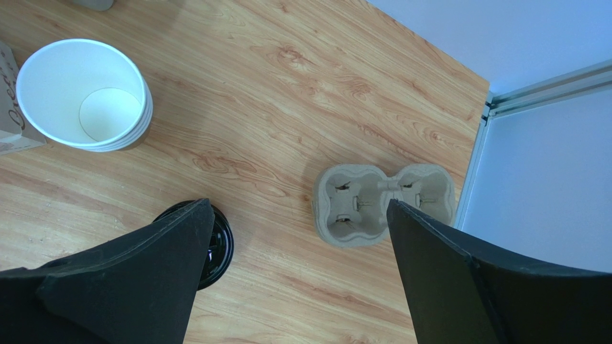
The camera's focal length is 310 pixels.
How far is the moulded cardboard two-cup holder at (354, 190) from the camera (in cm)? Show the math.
Physical size ≈ 8.7 cm
Opposite edges: (383, 172), (383, 239)
Apparent size = 239 - 172 = 67 px
Distance = focal length · physical size / apparent size = 310 · 8.7 / 67 = 40.3 cm
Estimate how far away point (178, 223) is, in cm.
11.0
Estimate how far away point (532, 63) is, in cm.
49.5
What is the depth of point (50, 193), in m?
0.341
